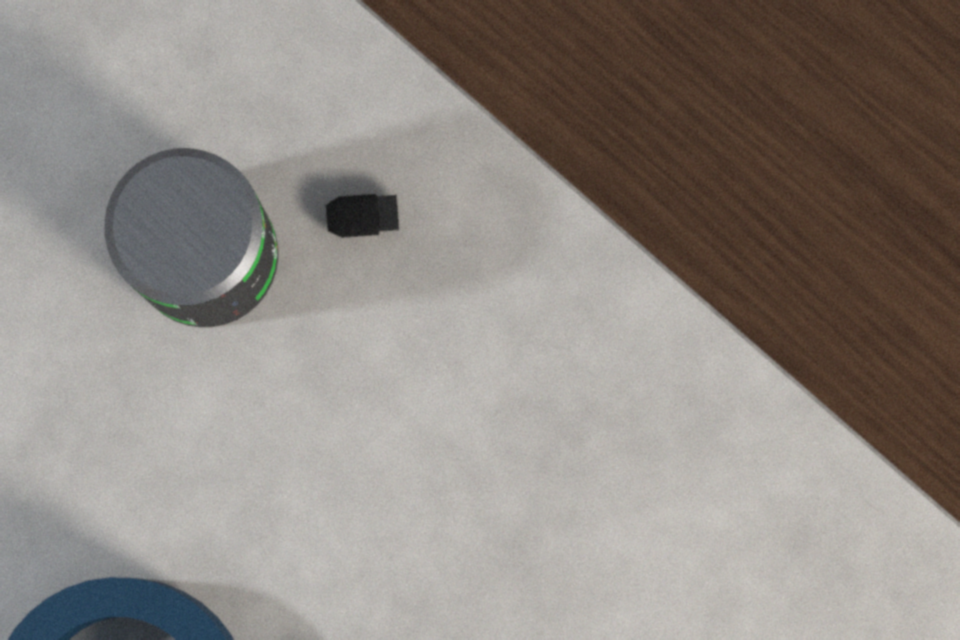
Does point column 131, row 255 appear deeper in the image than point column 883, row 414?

no

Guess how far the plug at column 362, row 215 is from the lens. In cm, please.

153 centimetres

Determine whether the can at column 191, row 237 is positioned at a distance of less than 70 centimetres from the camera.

no

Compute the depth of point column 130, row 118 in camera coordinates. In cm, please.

155 centimetres

